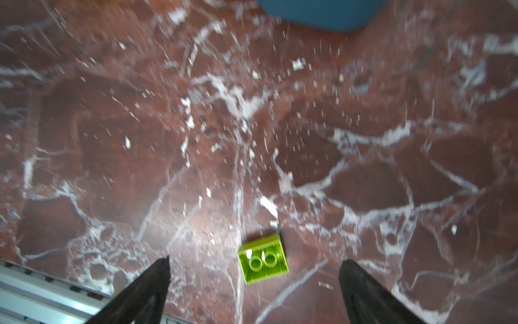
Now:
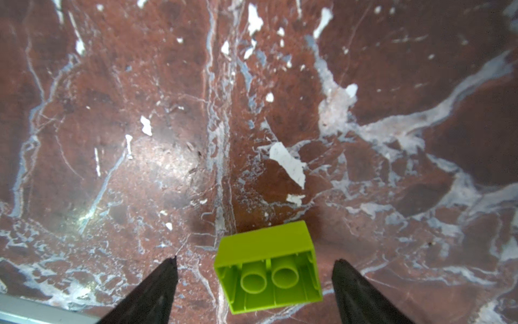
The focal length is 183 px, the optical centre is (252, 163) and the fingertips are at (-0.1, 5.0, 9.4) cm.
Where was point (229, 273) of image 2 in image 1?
[244, 259]
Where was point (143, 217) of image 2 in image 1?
[201, 238]
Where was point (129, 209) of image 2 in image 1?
[194, 233]
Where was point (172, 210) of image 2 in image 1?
[215, 233]
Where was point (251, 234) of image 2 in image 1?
[254, 242]
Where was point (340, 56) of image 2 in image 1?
[283, 163]
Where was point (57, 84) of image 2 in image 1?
[176, 178]
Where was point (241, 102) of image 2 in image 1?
[248, 182]
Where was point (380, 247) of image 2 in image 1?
[321, 250]
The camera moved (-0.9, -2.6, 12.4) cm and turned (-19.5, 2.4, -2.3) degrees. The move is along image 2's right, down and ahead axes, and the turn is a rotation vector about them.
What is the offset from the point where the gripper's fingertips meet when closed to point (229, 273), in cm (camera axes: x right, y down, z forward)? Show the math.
Same point in image 1: (244, 259)
Lens distortion: small
Without the rotation = (244, 259) rotated by (19.5, -2.4, 2.3) degrees = (235, 189)
Disparity in y = 189 - 273 = -84 px
Pixels from centre = 189 - 163 = 26 px
Depth = (focal length · move down - pixels from centre · move ahead) / disparity = (183 · (-2.6) - 26 · 12.4) / (-84) = (-475.8 - 322.4) / (-84) = -798.2 / (-84) = 9.5 cm
Right of the camera ≈ -1.2 cm
Down from the camera ≈ 5.4 cm
Offset = (right, down, depth) - fingertips = (-1.2, 5.4, 9.5) - (-0.1, 5.0, 9.4) = (-1.1, 0.4, 0.1) cm
Between the fingers? yes
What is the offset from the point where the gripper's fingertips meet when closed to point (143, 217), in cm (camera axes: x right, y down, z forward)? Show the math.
Same point in image 1: (201, 238)
Lens distortion: small
Without the rotation = (201, 238) rotated by (19.5, -2.4, 2.3) degrees = (195, 170)
Disparity in x = 195 - 143 = 52 px
Pixels from centre = 195 - 252 = -57 px
Depth = (focal length · move right - pixels from centre · move ahead) / disparity = (183 · (-0.9) - (-57) · 12.4) / 52 = (-164.7 - (-706.8)) / 52 = 542.1 / 52 = 10.4 cm
Right of the camera ≈ -6.2 cm
Down from the camera ≈ 2.9 cm
Offset = (right, down, depth) - fingertips = (-6.2, 2.9, 10.4) - (-0.1, 5.0, 9.4) = (-6.1, -2.1, 1.0) cm
Between the fingers? no
